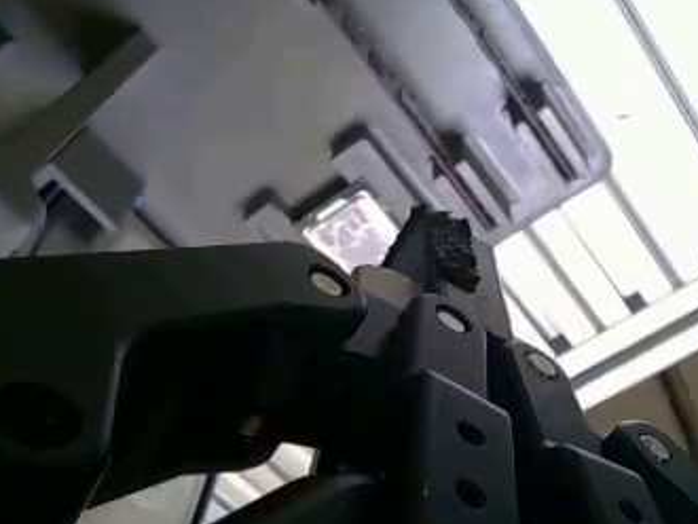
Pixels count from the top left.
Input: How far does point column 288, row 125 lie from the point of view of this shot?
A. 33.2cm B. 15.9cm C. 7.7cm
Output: A
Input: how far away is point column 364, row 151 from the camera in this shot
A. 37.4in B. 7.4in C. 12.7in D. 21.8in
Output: C
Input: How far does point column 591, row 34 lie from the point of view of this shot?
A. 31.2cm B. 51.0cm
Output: A
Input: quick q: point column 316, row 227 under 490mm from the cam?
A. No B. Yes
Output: B
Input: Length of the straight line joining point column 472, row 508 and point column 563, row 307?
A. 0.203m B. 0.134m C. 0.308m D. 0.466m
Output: C
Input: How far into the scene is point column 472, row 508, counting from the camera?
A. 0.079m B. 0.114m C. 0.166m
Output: A
